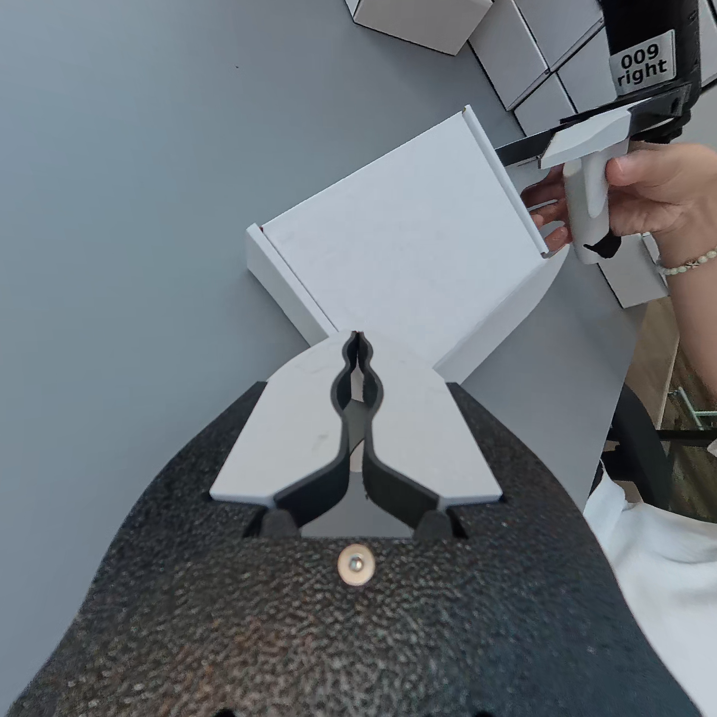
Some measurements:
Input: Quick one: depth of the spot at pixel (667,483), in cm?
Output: Its depth is about 48.8 cm.
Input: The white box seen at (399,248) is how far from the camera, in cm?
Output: 16.3 cm from the camera.
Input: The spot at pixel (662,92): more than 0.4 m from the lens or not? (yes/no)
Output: No
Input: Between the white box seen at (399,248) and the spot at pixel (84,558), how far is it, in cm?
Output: ~19.9 cm
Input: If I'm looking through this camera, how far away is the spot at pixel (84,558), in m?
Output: It's 0.123 m away.
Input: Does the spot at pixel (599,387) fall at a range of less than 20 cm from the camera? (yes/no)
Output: No
